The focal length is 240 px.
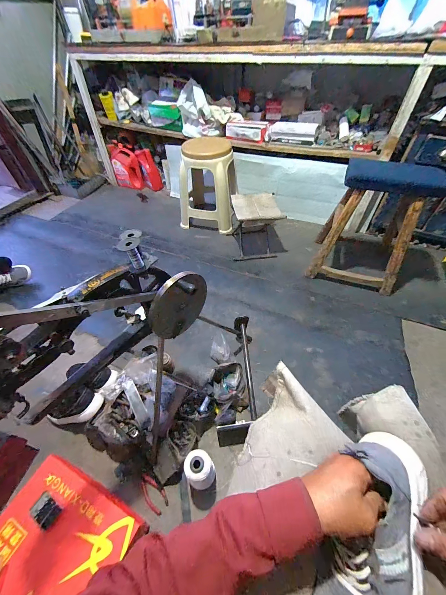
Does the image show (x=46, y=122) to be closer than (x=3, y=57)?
No

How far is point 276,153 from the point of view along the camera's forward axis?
4.207 ft

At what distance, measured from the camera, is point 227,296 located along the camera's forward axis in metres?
1.040

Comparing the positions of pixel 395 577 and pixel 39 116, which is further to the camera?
pixel 39 116

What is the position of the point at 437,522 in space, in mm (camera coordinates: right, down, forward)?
(244, 256, 274)

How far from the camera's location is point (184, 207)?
1294mm

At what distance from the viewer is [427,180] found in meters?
1.049

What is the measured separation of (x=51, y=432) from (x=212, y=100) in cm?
159.3

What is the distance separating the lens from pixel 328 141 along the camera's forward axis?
1182 mm

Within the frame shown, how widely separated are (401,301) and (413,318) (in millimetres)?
86

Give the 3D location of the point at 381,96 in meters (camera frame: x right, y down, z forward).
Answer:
(0.686, -0.871, 1.045)

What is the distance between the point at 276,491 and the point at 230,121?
148.3 cm

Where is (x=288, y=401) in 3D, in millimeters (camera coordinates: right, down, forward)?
(121, 191, 442)

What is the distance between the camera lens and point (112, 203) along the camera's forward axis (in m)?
1.503

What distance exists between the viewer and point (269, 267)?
1205 mm

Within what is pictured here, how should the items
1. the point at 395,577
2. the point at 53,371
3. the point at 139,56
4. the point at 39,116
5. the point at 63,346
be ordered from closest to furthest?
1. the point at 395,577
2. the point at 63,346
3. the point at 53,371
4. the point at 139,56
5. the point at 39,116

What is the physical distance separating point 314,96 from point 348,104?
16.0 cm

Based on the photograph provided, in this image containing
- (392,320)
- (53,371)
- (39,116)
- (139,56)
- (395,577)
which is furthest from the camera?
(39,116)

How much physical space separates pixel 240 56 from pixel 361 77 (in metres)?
0.528

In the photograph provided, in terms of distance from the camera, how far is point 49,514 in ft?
1.707

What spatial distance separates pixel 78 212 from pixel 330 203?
1485 mm

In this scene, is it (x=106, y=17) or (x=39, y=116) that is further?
(x=39, y=116)

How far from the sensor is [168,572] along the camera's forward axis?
233 millimetres
